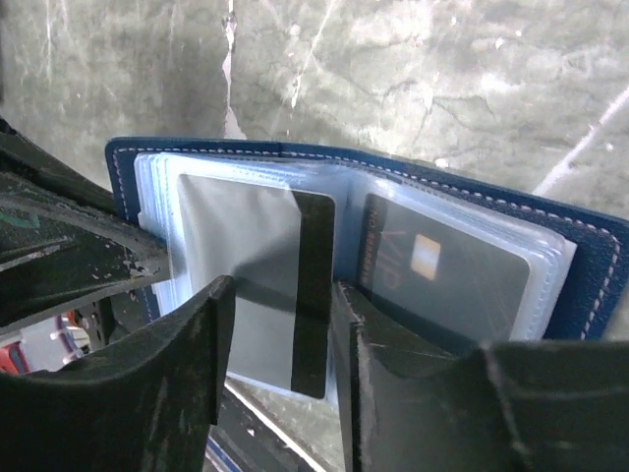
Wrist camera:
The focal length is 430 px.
Prompt: Is the dark card at (x=442, y=280) positioned less than 10 cm from the arm's fingertips?
Response: Yes.

Prompt: Depth reading at the soft navy fold-out card holder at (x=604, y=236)? No need to be exact.
Response: 9 cm.

Prompt: For alignment with the soft navy fold-out card holder, is a left correction of the hand required?
Response: No.

